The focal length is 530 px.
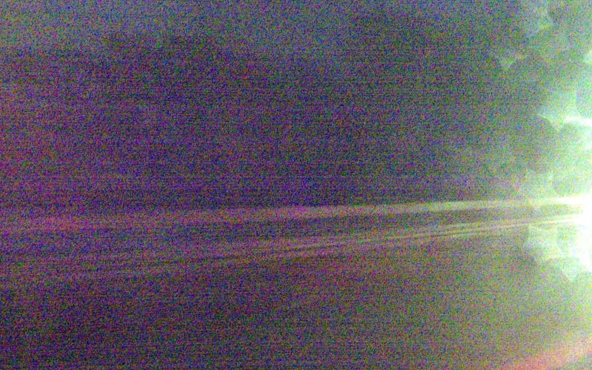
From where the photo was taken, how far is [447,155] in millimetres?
19980

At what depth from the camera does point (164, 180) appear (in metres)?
14.6

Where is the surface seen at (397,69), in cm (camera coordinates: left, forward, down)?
(-1226, 6270, -1340)

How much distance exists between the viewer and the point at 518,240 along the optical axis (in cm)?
1079

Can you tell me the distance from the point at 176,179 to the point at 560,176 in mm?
16921

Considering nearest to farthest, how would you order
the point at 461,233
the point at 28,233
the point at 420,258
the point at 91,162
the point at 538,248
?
the point at 28,233 < the point at 420,258 < the point at 461,233 < the point at 538,248 < the point at 91,162

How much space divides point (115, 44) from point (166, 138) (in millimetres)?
2805

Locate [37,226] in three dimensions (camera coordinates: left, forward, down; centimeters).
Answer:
(277, 620, 43)

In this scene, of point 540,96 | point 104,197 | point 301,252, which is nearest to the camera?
point 301,252

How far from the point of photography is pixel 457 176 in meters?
19.8

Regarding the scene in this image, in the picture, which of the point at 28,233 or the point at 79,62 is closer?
the point at 28,233

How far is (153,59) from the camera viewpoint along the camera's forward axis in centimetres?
1553

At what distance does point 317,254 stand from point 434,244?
2.83 m

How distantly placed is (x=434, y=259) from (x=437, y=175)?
37.3 feet

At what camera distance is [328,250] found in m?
8.10

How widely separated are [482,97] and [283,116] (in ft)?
172

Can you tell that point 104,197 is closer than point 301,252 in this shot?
No

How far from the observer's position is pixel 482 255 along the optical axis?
982 centimetres

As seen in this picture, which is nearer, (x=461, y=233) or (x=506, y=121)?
(x=461, y=233)

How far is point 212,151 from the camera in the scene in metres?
16.2

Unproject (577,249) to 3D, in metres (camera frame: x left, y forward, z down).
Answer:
(-6.04, 10.77, 1.35)

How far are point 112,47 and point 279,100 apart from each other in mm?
4999

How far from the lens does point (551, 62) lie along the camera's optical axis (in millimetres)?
67773
